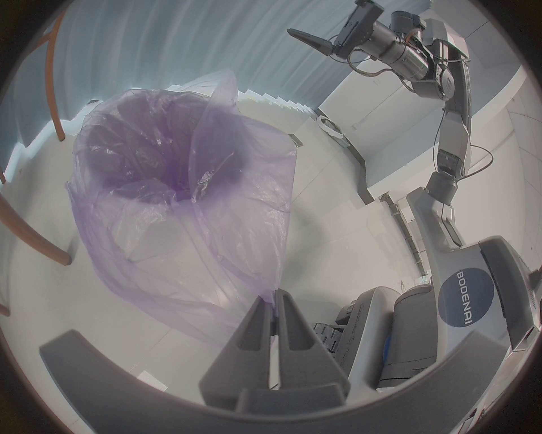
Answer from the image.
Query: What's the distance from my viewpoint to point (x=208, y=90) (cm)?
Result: 63.1 centimeters
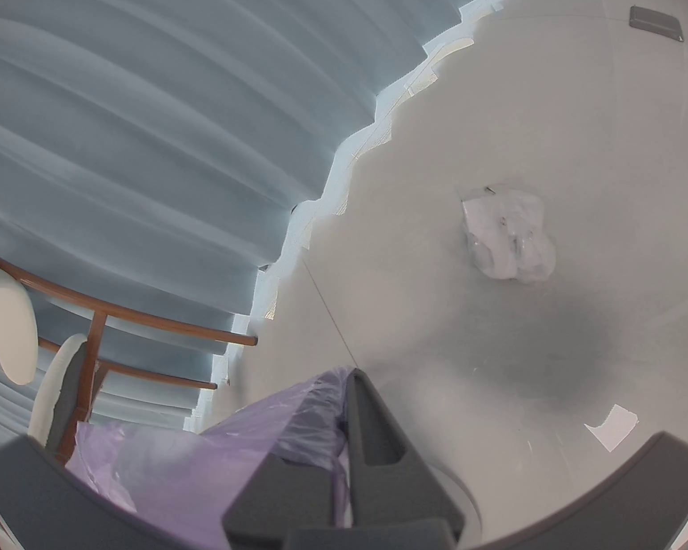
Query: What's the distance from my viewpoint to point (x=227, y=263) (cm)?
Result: 56.0 centimeters
